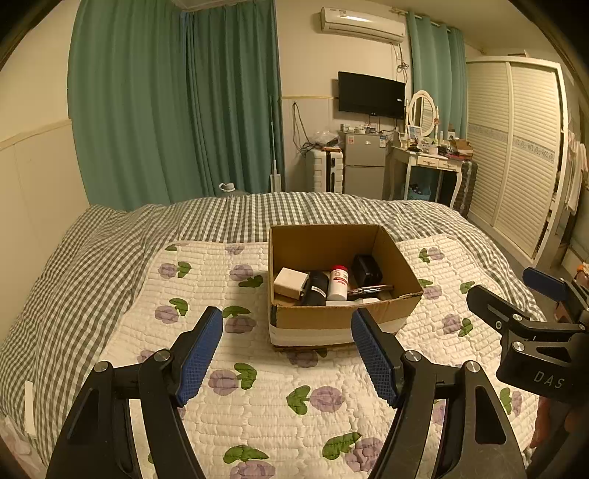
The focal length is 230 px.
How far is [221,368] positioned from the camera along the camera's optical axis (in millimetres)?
291

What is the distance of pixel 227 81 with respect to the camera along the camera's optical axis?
1736 millimetres

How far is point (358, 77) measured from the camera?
1640 millimetres

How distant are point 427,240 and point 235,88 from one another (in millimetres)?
2254

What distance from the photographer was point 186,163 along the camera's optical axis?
187.4 cm

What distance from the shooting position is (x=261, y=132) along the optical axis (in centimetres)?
209.0

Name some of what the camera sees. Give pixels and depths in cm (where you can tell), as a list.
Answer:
- bed (110,258): 42.4 cm
- louvred wardrobe (515,147)
- floral quilt (280,398): 25.4 cm

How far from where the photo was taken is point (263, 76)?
1.752 metres

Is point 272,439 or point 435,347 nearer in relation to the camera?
point 272,439

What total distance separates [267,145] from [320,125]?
1.906 ft

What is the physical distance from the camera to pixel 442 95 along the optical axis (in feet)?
5.300

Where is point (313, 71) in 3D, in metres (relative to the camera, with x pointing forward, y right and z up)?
(1.695, 0.275, 1.774)

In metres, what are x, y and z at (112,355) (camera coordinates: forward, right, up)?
(0.257, -0.278, -0.166)

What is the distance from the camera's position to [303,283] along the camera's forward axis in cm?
40.2

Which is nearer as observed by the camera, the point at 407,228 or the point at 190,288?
the point at 190,288

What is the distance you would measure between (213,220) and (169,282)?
0.238 metres

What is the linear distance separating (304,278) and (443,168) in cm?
223.1
